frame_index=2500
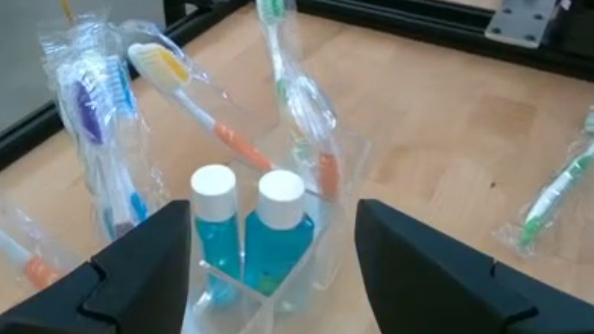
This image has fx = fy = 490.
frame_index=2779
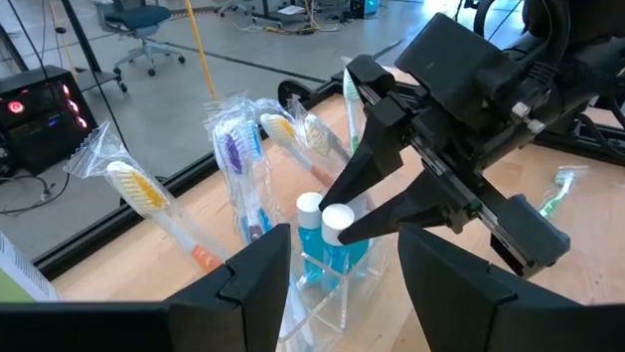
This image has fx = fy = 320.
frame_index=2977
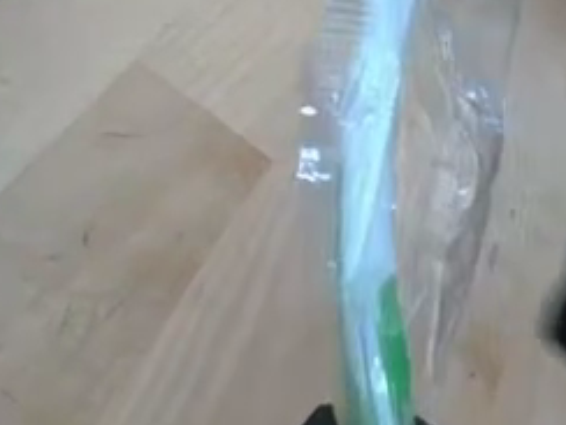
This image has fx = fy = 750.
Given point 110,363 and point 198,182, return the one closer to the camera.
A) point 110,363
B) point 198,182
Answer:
A
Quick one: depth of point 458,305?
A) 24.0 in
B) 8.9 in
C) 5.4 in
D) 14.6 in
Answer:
B
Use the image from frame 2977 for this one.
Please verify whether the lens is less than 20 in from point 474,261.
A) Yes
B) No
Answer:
A
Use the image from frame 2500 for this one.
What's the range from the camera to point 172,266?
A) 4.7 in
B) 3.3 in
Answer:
B
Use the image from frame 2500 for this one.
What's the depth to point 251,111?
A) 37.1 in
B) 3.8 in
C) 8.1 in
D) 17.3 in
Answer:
D
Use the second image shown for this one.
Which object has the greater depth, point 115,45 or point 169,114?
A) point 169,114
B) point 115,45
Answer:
B
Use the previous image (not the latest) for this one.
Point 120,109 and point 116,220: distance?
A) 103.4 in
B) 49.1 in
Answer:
A
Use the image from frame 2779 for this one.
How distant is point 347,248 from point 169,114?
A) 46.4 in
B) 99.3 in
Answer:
B
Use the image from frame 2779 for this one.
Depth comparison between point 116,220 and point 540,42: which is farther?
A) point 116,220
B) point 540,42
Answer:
A
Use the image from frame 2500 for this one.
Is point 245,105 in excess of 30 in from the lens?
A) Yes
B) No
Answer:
B
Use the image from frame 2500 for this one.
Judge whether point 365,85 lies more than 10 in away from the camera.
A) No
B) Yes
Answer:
B
